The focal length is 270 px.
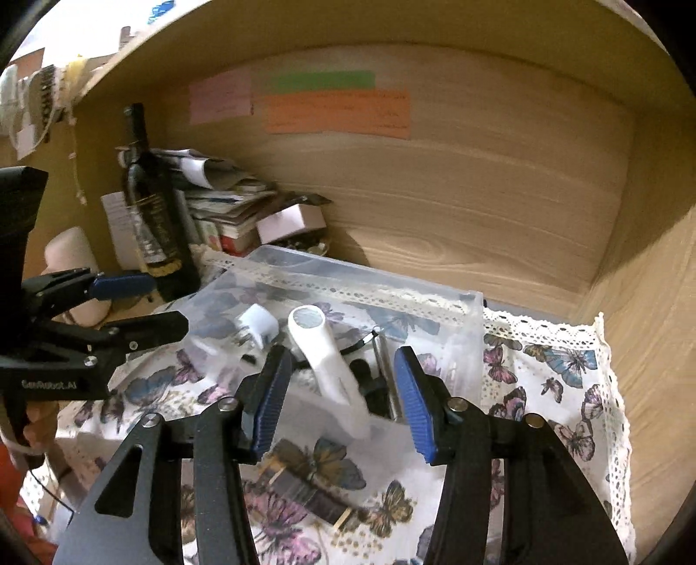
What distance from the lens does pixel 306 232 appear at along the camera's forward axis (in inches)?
14.65

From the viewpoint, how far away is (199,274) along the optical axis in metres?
0.38

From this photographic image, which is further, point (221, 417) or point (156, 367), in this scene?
point (156, 367)

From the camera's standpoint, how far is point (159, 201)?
0.27 meters

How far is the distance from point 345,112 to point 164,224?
279mm

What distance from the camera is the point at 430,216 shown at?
0.34 metres

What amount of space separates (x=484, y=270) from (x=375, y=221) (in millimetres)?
176

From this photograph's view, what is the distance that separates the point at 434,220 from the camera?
34.2 centimetres

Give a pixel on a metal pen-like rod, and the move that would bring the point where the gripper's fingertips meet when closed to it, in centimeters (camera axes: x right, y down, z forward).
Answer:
(385, 361), offset (4.3, 3.6, 12.8)

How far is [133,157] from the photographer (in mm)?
238

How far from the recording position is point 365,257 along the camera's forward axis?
0.42 meters

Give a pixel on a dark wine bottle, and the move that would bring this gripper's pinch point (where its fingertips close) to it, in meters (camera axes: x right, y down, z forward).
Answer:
(152, 209), offset (-0.240, -0.137, 0.140)

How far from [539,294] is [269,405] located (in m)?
0.41

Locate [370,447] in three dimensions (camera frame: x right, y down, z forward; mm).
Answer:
(24, 130, 193)

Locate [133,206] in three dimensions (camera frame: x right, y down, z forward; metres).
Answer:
(-0.265, -0.105, 0.256)

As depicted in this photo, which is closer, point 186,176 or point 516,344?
point 516,344

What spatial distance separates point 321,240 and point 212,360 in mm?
217

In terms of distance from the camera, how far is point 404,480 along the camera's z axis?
0.17m

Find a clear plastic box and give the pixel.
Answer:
(472, 322)

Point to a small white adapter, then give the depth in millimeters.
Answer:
[258, 327], 264 millimeters
